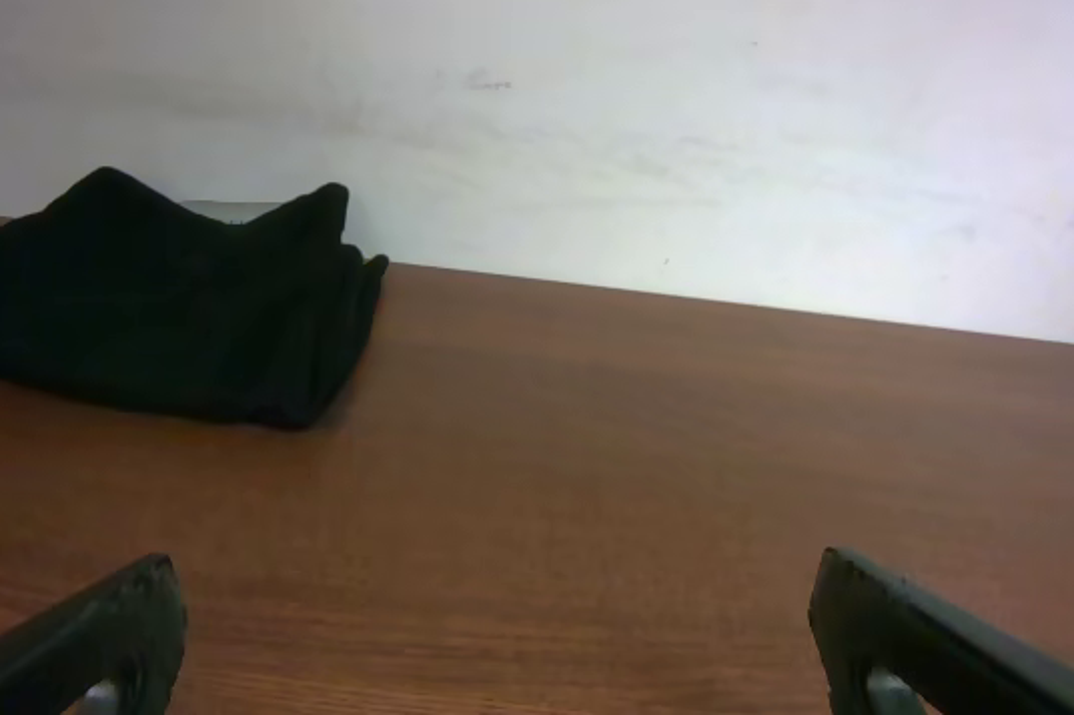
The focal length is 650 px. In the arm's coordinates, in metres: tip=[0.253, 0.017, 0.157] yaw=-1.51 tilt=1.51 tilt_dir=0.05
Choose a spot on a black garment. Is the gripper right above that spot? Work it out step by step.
Black garment: pixel (133, 305)
Going straight down, the gripper lands: below the image
Error right in the image ~ -0.242 m
Error up in the image ~ 0.340 m
Image right, in the arm's axes = (cos(yaw), sin(yaw)) = (cos(-1.51), sin(-1.51)) = (0.061, -0.998)
Image up, in the arm's axes = (-sin(yaw), cos(yaw)) = (0.998, 0.061)
Move = error right * image right + error up * image up = -0.242 * (0.061, -0.998) + 0.340 * (0.998, 0.061) = (0.325, 0.262) m
New position = tip + move = (0.253, 0.017) + (0.325, 0.262) = (0.578, 0.279) m
Length of the move = sqrt(0.325**2 + 0.262**2) = 0.417 m
Lined up (within 0.02 m)? 0.417 >= 0.02, so no
